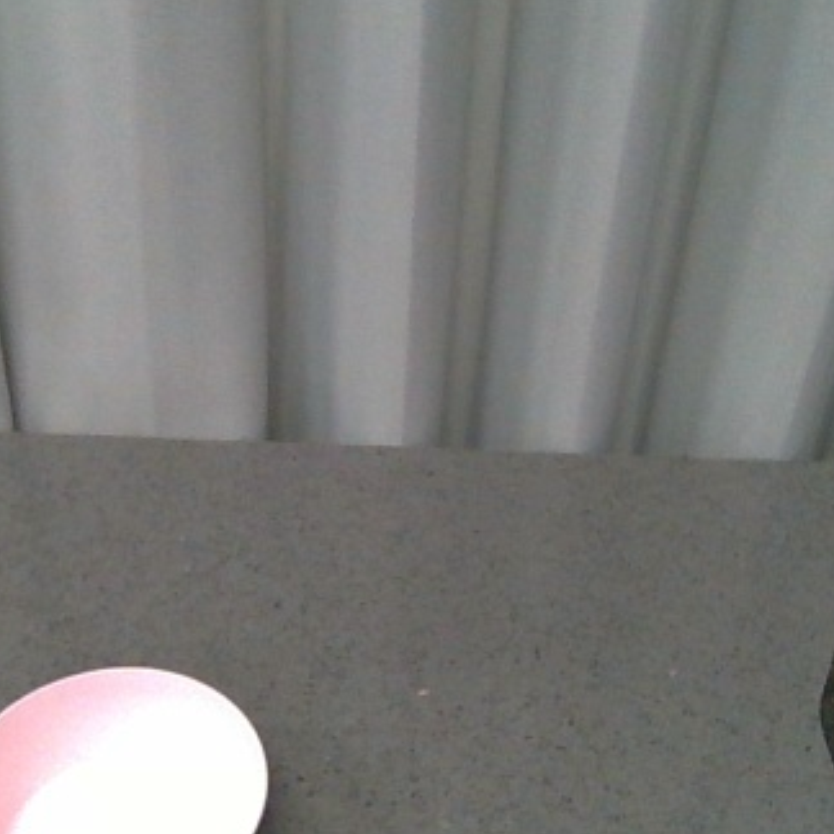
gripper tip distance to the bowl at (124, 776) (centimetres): 38.0
